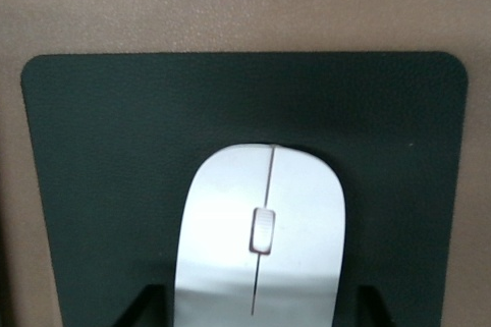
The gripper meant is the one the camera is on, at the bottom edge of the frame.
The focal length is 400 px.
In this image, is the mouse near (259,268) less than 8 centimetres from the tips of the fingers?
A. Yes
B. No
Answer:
A
